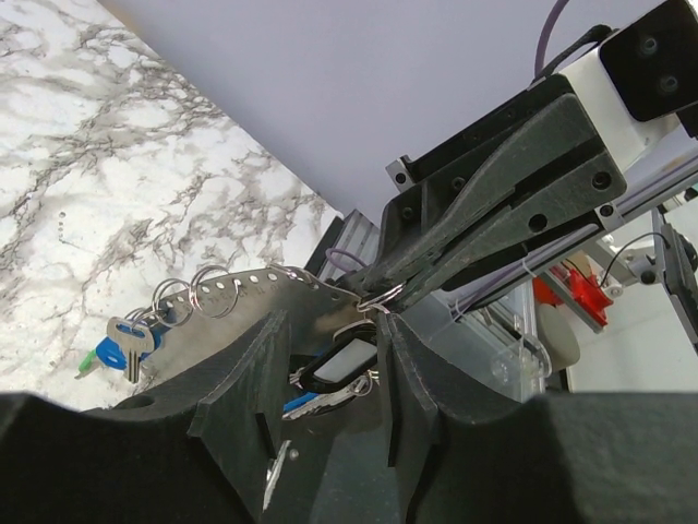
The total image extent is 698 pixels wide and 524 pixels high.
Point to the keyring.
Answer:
(378, 300)

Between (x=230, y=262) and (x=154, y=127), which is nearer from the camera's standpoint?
(x=230, y=262)

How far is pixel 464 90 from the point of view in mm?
667

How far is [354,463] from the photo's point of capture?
1.830 ft

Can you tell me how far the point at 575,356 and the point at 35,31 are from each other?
2.613 metres

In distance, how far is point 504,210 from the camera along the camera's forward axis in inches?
7.27

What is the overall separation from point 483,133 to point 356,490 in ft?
1.585

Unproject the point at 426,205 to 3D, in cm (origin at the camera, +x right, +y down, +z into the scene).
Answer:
(3.5, -2.9, 20.2)

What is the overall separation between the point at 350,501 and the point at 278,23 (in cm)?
70.8

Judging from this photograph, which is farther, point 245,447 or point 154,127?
point 154,127

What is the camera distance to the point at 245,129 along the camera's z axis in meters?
0.804

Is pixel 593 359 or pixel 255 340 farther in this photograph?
pixel 593 359

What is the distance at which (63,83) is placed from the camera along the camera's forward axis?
1.897ft

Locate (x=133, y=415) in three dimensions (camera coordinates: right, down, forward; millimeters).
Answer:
(-32, 22, 62)

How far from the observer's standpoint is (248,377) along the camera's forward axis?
0.090m

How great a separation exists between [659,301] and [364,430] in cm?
286.2

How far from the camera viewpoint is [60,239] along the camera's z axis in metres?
0.468

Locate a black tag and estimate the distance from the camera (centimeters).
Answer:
(344, 358), 17.1 centimeters

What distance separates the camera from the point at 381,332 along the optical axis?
13.5 centimetres
